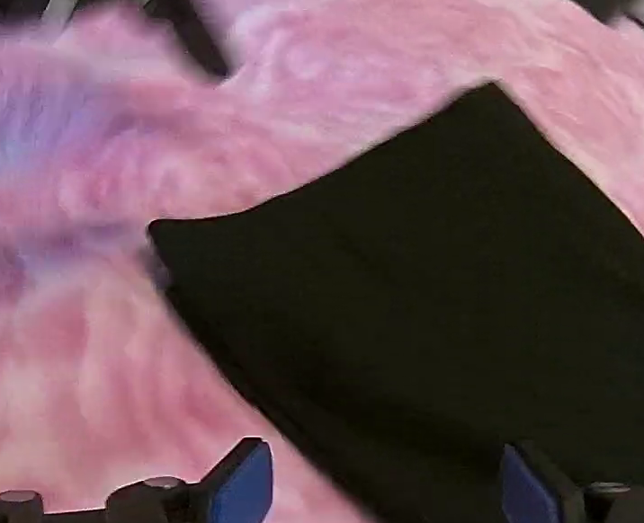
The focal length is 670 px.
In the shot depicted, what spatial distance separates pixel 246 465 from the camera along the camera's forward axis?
0.114m

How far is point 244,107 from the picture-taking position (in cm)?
27.1

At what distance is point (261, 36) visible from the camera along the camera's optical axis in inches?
12.25

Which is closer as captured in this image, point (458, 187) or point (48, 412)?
point (48, 412)

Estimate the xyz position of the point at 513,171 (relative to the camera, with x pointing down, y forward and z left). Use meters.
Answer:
(-0.041, 0.291, -0.084)

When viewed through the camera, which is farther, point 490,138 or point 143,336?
point 490,138

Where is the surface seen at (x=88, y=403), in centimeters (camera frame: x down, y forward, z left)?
(3.9, 17.8, 6.6)

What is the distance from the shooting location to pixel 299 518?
0.172 meters

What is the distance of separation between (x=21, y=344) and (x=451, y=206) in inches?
6.65

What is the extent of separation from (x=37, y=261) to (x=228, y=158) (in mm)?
82

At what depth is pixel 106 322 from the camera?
0.645ft

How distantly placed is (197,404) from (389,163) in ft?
0.435

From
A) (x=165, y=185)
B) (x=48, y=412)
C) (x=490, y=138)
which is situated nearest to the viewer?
(x=48, y=412)

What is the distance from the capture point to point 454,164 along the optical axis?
0.929 ft

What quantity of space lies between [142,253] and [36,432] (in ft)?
0.229

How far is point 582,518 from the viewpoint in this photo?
0.089m

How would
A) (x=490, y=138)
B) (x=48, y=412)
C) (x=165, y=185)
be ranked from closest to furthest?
(x=48, y=412)
(x=165, y=185)
(x=490, y=138)

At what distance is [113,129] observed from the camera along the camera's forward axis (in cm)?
24.2

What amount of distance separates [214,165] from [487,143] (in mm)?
127

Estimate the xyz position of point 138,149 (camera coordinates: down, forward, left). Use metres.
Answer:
(-0.041, 0.239, 0.068)

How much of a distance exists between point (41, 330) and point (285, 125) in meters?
0.130

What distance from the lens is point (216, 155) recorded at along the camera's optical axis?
248 millimetres
